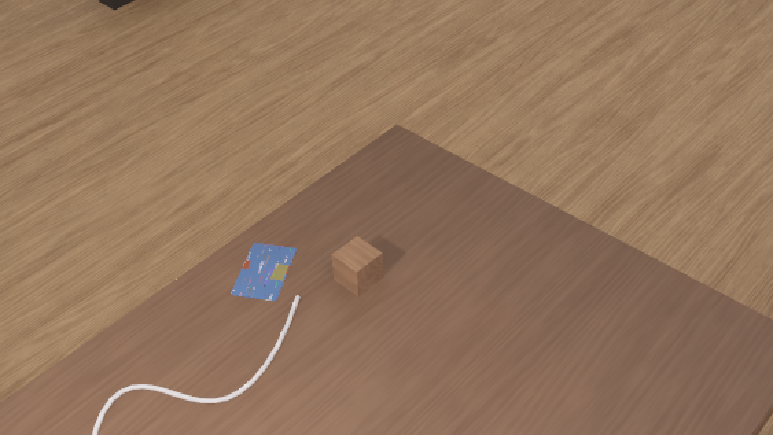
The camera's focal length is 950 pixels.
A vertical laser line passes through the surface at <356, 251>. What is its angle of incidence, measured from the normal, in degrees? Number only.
0
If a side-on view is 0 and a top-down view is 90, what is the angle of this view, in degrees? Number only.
43
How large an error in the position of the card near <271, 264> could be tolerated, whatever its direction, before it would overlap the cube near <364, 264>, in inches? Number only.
2
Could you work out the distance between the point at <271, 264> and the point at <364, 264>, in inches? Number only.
5
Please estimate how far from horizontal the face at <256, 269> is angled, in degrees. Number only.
0
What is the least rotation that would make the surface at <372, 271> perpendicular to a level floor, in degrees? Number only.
1
